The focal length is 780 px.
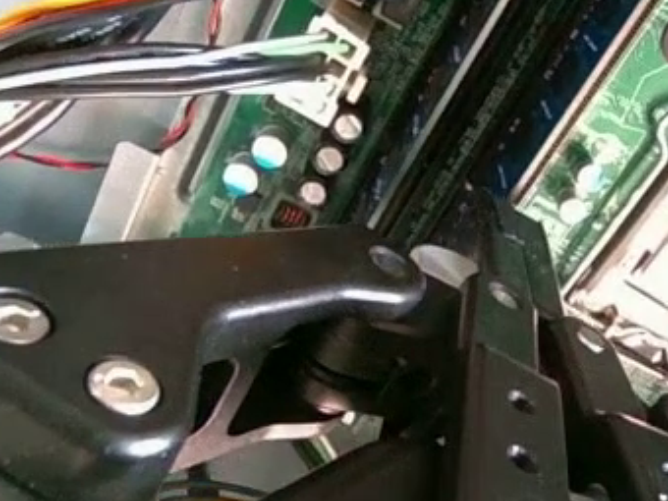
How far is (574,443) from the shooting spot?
0.105 meters

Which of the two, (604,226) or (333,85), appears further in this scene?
(604,226)

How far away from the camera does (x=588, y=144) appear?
0.578ft

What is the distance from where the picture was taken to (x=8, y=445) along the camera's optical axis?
0.238 feet

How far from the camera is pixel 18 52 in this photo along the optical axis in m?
0.128

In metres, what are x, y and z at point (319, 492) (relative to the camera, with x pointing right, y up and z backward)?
(-0.001, -0.025, -0.079)

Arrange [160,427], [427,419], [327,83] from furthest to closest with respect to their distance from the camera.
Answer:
1. [327,83]
2. [427,419]
3. [160,427]

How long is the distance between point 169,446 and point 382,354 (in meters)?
0.045

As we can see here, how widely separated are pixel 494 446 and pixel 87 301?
0.046 metres

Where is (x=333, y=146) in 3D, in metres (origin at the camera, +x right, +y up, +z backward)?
(0.000, 0.023, -0.173)

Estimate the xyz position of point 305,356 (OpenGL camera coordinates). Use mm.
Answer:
(-4, -15, -114)

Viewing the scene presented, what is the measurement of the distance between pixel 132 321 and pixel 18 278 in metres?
0.012

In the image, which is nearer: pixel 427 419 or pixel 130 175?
pixel 427 419

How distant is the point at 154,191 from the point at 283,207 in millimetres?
38

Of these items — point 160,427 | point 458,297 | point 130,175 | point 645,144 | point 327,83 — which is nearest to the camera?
point 160,427

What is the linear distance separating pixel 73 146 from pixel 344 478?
149 millimetres

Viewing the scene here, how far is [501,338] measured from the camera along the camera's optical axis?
4.28 inches

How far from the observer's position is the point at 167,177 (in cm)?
20.2

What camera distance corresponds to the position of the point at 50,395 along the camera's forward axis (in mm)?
72

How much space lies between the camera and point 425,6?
16.0 centimetres

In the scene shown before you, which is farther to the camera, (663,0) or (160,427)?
(663,0)

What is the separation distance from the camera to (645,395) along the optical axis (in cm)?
20.5
